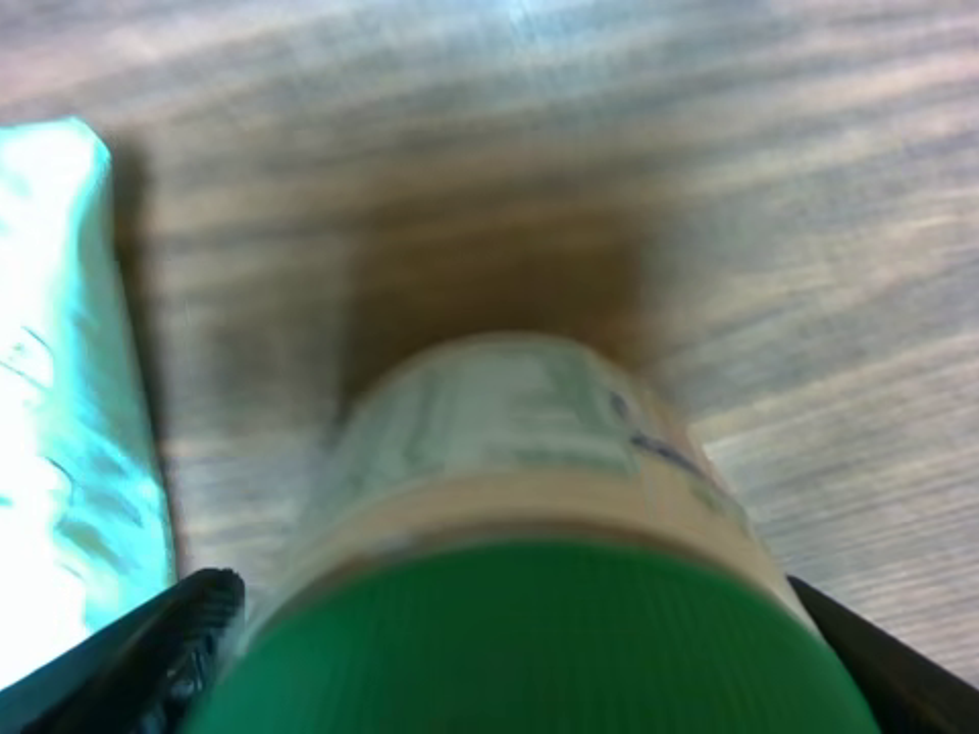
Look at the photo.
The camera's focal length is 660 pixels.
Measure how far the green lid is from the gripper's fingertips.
4.5 centimetres
